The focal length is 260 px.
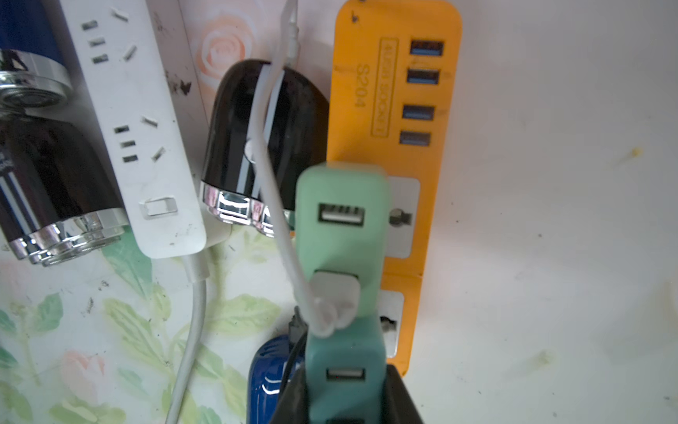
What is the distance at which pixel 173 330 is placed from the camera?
0.586 feet

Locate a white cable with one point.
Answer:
[268,174]

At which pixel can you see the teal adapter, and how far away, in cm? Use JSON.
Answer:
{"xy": [343, 360], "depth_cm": 7.5}

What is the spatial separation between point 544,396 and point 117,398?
0.303m

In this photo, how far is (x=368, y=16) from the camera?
4.16 inches

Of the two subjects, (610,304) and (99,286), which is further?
(99,286)

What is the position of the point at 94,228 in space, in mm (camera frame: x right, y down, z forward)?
(-131, 9, 143)

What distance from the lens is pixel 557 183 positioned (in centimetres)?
13.7

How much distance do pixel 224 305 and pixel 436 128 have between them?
159 millimetres

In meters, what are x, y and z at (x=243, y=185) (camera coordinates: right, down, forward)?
(-0.044, -0.011, 0.124)

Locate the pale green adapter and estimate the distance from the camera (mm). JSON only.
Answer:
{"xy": [341, 210], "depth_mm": 82}

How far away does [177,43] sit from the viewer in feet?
0.457

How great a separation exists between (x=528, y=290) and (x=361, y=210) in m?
0.131

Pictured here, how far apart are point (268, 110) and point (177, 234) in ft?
0.254

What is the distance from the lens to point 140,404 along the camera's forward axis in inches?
7.64

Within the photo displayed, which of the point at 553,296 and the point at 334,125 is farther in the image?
the point at 553,296

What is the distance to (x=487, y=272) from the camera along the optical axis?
148mm

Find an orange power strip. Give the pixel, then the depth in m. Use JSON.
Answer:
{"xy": [366, 36], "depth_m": 0.107}

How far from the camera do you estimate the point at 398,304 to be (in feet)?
0.388

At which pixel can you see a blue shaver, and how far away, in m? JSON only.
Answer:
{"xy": [268, 373], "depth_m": 0.144}

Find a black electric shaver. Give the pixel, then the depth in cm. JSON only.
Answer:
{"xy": [235, 121], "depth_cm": 12.3}

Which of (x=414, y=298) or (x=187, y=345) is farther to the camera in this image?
(x=187, y=345)

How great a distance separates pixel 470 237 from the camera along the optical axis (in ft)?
0.480
